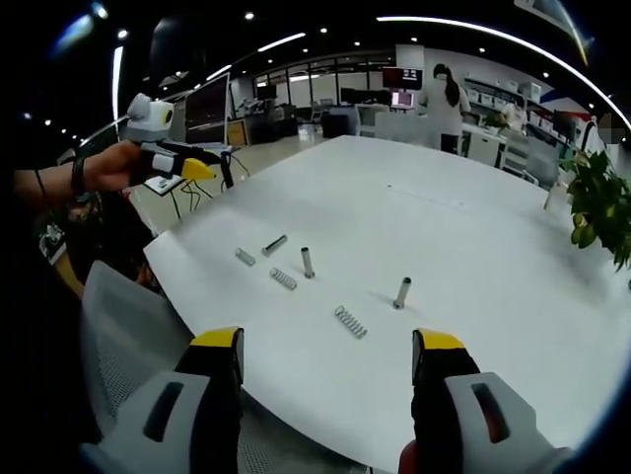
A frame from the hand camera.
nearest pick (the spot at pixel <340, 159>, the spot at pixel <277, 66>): the spot at pixel <340, 159>
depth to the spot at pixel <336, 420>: 17 centimetres
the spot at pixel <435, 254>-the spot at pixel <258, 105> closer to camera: the spot at pixel <435, 254>
